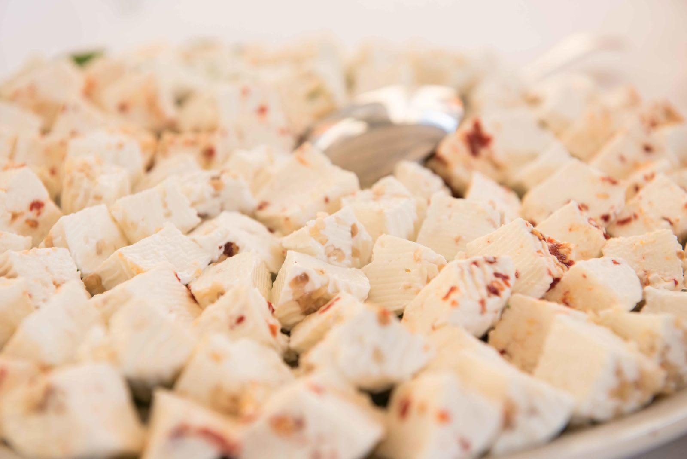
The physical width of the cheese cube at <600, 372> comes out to 0.9 in.
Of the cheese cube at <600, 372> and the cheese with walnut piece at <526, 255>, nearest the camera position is the cheese cube.
